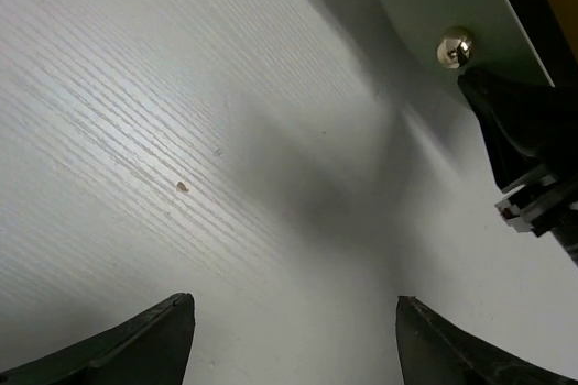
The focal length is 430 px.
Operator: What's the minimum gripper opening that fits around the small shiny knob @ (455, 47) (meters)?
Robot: 0.020 m
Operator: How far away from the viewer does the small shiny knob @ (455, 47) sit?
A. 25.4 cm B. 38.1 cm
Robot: A. 25.4 cm
